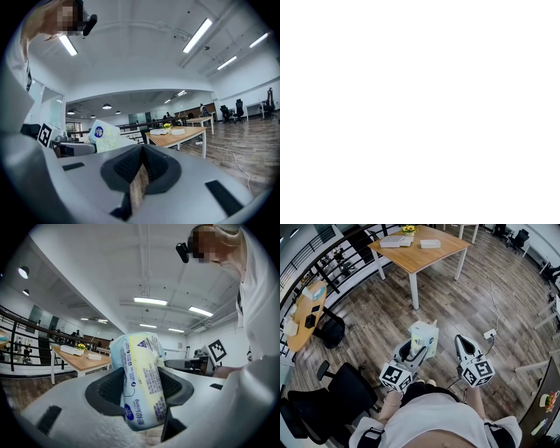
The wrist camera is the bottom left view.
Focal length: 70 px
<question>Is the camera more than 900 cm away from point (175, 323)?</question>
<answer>no</answer>
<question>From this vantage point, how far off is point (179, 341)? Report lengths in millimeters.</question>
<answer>Roughly 5666 mm from the viewpoint.</answer>
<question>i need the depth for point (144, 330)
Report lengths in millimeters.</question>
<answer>The camera is 5976 mm from point (144, 330).</answer>
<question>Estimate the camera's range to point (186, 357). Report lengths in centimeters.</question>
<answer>511.9 cm.</answer>
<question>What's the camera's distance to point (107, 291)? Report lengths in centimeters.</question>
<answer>Around 227.5 cm.</answer>
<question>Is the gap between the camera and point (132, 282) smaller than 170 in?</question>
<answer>yes</answer>
